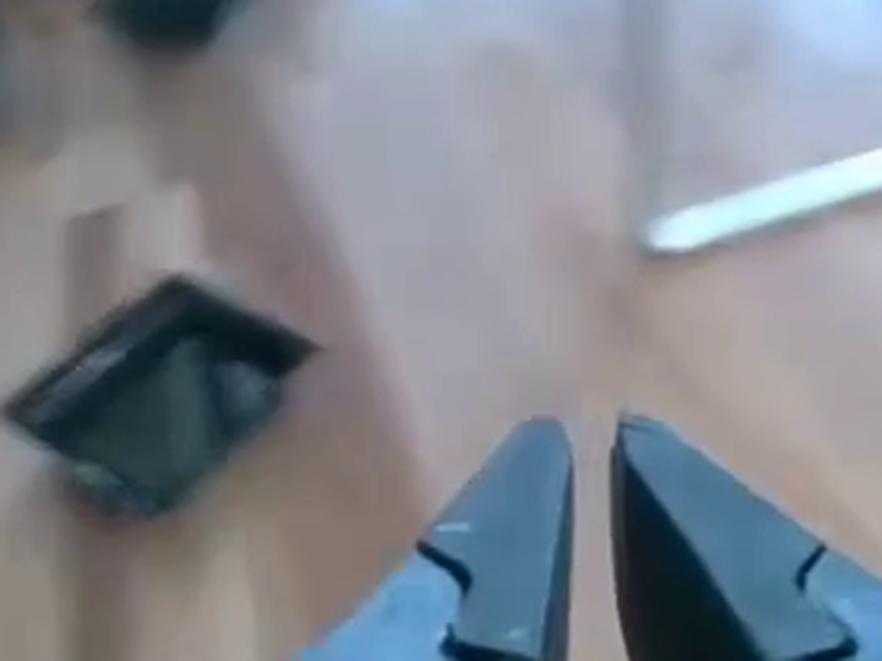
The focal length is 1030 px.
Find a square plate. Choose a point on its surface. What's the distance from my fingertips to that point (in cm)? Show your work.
Where the fingertips would meet: at (601, 459), depth ≈ 10.9 cm
Square plate: at (159, 390), depth ≈ 27.1 cm
Ahead = object depth − fingertip depth = 27.1 − 10.9 = 16.2 cm
Right of the fingertips ≈ -10.1 cm
Down from the fingertips ≈ 1.0 cm
Total distance = √(ahead² + right² + down²) = √(16.2² + (-10.1)² + 1.0²) = 19.1 cm
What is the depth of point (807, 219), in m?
0.307
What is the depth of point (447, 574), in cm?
7.0
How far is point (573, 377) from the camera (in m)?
0.272
